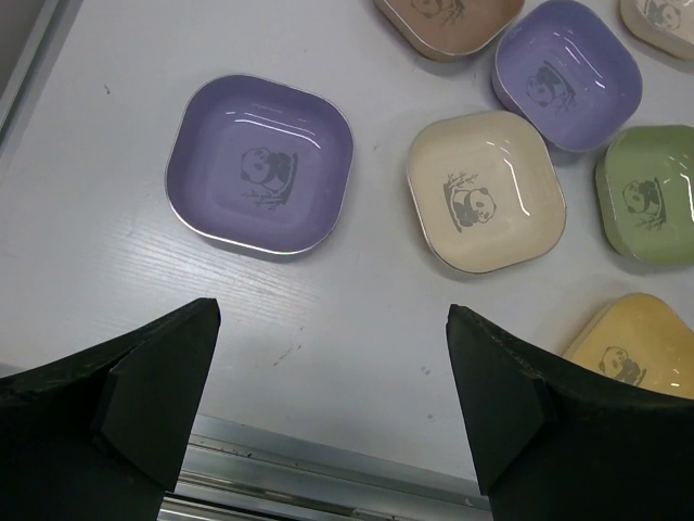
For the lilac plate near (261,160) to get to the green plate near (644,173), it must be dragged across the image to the right.
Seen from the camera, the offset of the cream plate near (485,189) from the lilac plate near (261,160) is 21.1cm right, 1.9cm down and 3.8cm forward.
